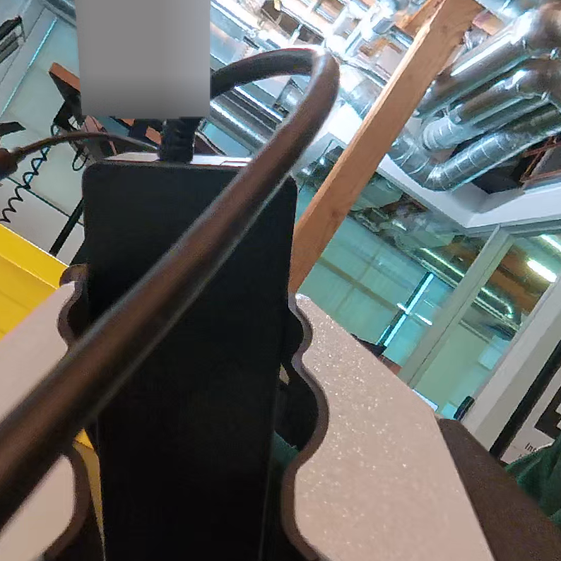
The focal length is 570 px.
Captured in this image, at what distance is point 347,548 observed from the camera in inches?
2.74

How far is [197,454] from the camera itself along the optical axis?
0.439 ft

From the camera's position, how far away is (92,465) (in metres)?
0.412

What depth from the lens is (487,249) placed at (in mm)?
4361

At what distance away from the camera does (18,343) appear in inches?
4.02

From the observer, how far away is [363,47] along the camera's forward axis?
14.643ft

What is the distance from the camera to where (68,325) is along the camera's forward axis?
110 mm

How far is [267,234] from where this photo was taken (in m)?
0.123
